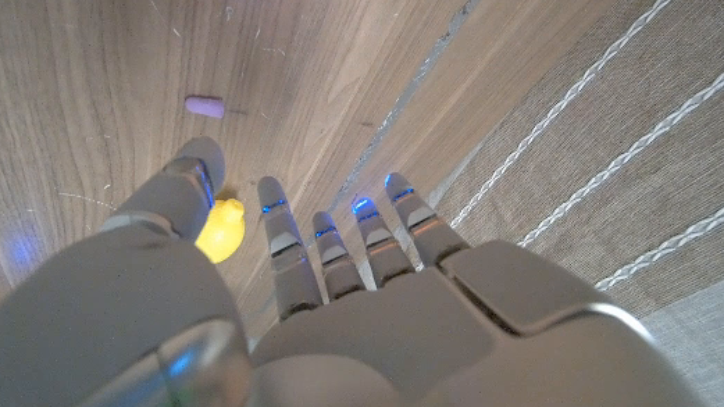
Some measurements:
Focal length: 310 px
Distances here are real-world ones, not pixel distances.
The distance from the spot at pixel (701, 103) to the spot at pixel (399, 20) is 355 mm.
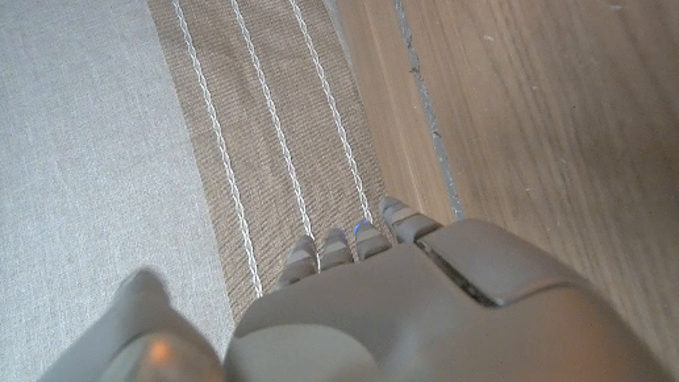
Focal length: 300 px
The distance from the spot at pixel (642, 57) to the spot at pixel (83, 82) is 721 mm.
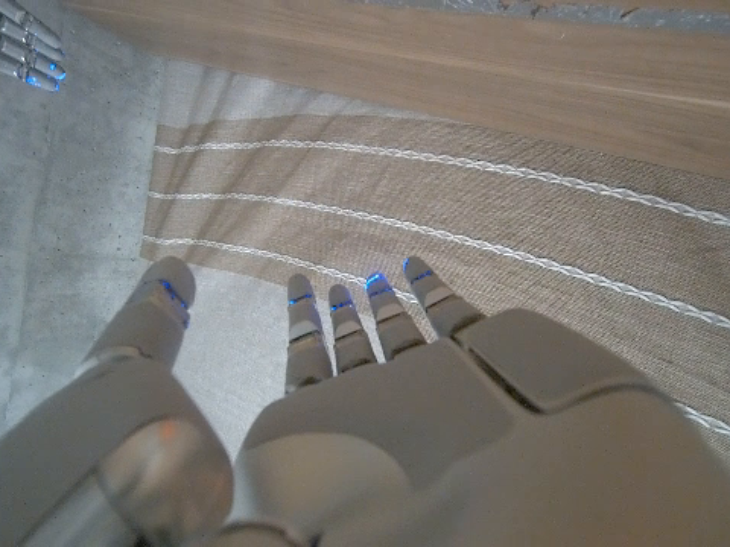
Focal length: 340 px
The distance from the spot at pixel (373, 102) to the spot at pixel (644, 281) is 453 mm.
